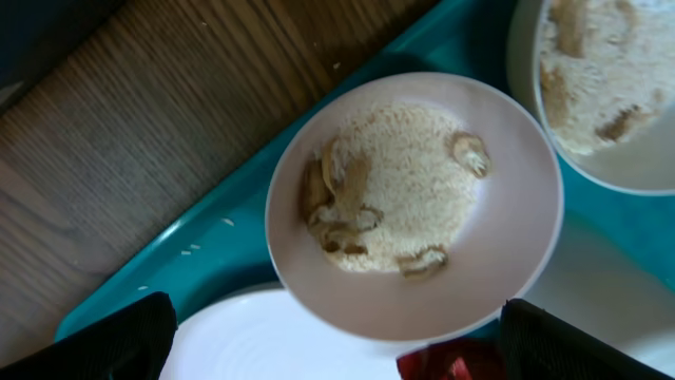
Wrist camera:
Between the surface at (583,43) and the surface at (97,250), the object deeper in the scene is the surface at (97,250).
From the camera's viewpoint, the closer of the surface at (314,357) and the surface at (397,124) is the surface at (397,124).
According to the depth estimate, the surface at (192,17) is 6 inches from the camera.
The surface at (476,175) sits 7 inches from the camera.
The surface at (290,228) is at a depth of 6 inches.
